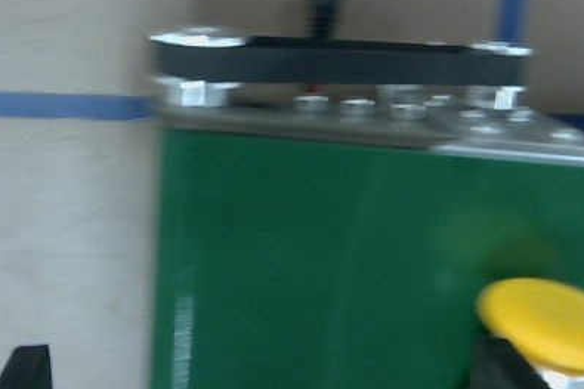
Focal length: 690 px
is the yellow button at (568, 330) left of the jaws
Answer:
nope
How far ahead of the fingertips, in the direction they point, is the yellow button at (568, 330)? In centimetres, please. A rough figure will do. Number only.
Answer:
4
